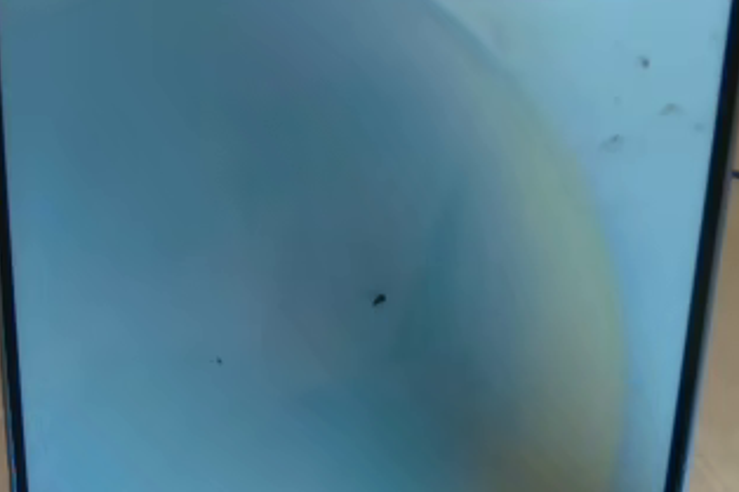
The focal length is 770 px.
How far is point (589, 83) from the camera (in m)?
0.071
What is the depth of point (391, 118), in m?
0.073
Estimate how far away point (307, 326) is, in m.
0.079
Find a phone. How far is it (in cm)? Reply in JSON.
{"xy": [358, 135], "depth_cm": 7.3}
